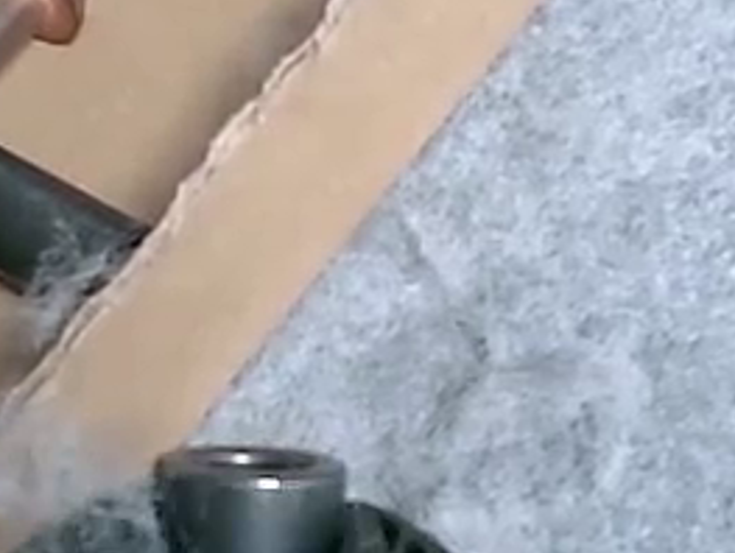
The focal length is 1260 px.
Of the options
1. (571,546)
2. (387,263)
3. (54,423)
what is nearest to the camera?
(54,423)

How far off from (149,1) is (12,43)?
27 mm

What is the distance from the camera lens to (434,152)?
0.667 ft

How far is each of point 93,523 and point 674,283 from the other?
10.3 centimetres

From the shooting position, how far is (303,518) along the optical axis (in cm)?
11.6

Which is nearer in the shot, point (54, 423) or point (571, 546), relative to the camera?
point (54, 423)

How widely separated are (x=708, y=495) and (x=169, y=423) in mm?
76

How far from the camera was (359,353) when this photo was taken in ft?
0.63

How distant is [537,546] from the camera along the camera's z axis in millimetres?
174

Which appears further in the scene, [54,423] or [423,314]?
[423,314]

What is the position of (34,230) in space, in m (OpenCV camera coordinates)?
(-0.050, -0.007, 0.189)

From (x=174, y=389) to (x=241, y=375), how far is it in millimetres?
19

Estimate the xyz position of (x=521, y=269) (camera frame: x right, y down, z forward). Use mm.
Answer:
(23, -1, 192)

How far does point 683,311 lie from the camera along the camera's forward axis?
0.18m

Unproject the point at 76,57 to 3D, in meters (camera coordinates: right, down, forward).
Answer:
(-0.052, -0.039, 0.223)

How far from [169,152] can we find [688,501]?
10.0 cm

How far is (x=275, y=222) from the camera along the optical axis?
0.566 feet

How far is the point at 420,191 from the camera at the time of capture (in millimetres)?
201

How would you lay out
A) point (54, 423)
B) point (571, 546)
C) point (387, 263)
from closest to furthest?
point (54, 423), point (571, 546), point (387, 263)

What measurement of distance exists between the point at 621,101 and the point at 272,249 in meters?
0.06

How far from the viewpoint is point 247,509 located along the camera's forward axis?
0.11 metres

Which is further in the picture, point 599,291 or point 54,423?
point 599,291

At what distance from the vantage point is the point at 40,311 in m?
0.16
